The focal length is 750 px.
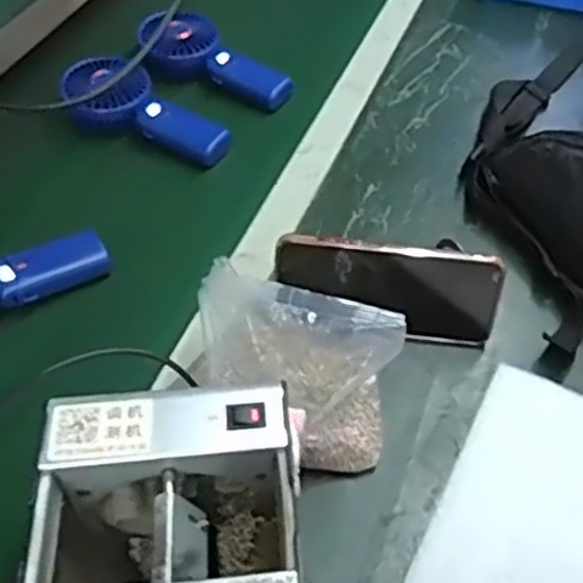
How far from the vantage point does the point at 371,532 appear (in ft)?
1.686

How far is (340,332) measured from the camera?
0.487 metres

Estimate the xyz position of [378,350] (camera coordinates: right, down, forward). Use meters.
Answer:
(0.057, 0.037, 0.486)

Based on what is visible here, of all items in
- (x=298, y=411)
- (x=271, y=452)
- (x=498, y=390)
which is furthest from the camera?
(x=498, y=390)

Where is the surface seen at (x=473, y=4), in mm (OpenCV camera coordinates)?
(224, -354, 883)

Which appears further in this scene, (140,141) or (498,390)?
(140,141)

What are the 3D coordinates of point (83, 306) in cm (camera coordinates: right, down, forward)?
(-17.8, 1.1, 65.9)

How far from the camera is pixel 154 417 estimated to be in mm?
395

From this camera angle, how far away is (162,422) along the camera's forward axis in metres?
0.393

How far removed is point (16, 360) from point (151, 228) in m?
0.169

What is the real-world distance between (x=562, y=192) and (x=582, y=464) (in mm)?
221

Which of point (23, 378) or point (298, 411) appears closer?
point (298, 411)

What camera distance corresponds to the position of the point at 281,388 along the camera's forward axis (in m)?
0.406

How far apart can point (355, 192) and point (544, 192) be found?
17.0cm

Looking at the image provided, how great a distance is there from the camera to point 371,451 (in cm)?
52.2

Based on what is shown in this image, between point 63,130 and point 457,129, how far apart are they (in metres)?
0.393

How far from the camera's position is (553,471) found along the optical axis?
20.54 inches

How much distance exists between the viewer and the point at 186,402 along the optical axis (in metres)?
0.400

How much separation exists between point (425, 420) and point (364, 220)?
195 mm

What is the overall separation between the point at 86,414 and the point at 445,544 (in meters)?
0.248

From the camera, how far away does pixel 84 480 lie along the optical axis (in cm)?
39.8

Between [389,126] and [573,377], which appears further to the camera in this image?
[389,126]

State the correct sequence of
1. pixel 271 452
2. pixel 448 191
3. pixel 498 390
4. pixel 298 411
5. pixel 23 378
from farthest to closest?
pixel 448 191, pixel 23 378, pixel 498 390, pixel 298 411, pixel 271 452
